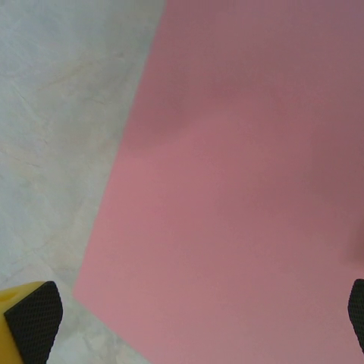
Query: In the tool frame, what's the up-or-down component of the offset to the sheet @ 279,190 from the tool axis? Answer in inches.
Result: up: 0.9
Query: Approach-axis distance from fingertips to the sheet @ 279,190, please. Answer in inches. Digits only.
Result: 1.2
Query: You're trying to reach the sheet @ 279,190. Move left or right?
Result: right
